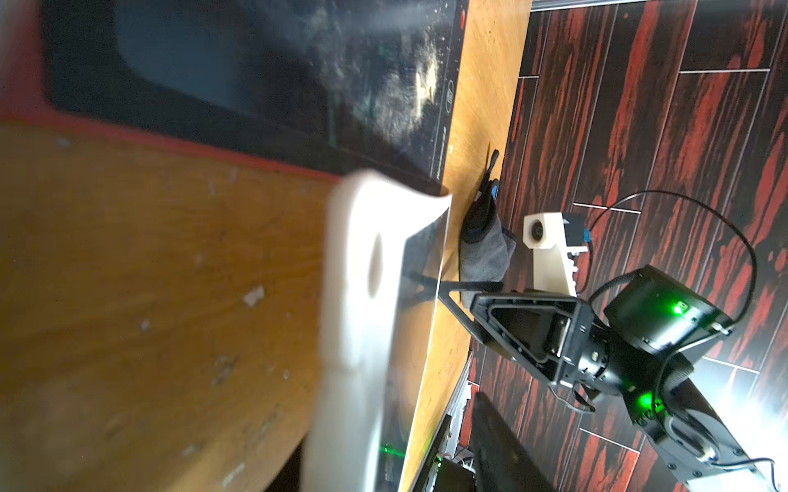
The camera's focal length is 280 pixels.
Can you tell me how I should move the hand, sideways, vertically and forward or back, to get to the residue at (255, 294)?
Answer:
You'd move 4.8 cm to the left, 3.4 cm up and 1.3 cm forward.
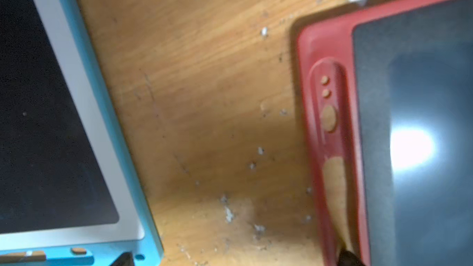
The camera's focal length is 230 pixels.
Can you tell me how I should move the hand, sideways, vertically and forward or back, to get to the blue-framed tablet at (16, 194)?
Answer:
You'd move 9.0 cm to the left, 2.0 cm up and 1.4 cm forward.
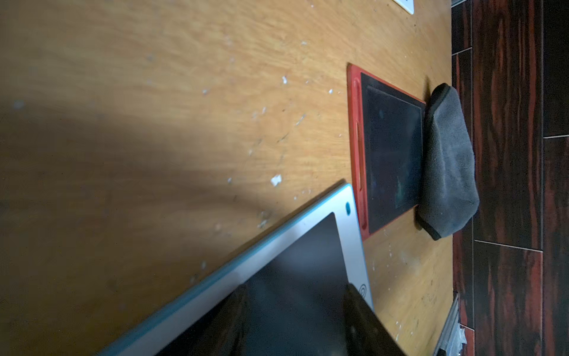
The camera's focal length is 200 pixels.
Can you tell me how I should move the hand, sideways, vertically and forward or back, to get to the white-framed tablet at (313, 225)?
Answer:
You'd move 1.5 cm to the right, 0.5 cm up and 4.0 cm forward.
